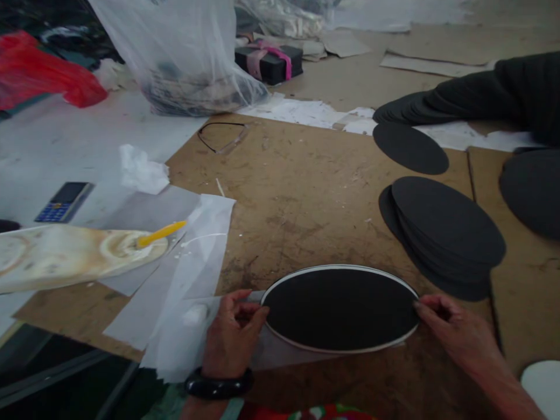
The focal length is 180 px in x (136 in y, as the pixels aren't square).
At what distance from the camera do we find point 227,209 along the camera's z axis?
0.39 m

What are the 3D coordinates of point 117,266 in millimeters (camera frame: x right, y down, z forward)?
(-271, 127, 353)

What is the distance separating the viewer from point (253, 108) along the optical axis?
0.54m

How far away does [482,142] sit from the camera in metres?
0.40

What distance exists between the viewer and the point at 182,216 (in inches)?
15.98

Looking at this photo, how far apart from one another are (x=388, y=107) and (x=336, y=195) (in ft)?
1.29

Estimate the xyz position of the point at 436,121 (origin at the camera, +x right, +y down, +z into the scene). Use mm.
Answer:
(437, -330, 446)

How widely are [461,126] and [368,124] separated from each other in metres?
0.26

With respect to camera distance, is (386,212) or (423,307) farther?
(386,212)

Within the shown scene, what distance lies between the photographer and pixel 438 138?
0.42 metres

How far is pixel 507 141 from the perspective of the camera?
0.39 m

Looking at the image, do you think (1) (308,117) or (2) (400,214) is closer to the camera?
(2) (400,214)

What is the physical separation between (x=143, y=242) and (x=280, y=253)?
0.22m

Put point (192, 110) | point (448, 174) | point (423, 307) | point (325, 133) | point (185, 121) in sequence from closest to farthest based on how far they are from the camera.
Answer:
point (423, 307) < point (448, 174) < point (325, 133) < point (192, 110) < point (185, 121)

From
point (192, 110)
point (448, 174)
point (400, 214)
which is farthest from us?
point (192, 110)

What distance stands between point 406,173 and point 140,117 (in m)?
0.79

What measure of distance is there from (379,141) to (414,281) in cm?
43.5

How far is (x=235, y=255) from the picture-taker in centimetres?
36.3

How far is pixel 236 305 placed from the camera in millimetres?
296

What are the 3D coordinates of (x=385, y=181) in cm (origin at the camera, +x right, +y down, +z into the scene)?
(24.5, -8.7, 39.0)

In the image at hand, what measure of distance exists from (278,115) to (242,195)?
35.0 cm

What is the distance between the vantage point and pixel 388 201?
353 mm

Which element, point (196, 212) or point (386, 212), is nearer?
point (386, 212)
